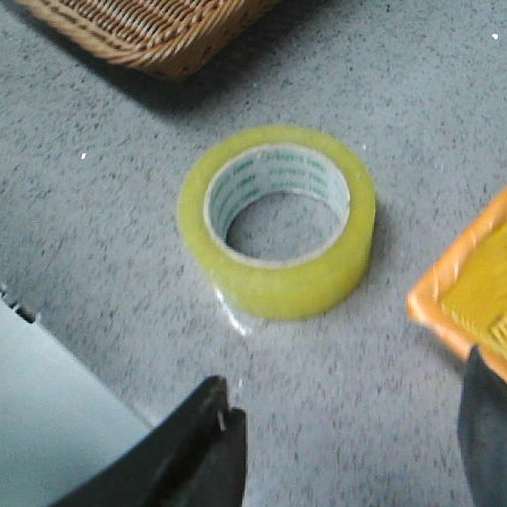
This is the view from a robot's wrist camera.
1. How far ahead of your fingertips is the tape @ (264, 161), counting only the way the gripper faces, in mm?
241 mm
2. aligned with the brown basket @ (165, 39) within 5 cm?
no
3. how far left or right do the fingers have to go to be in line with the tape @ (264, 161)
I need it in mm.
left 49 mm
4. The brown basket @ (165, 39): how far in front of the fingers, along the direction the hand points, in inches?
10.6 in
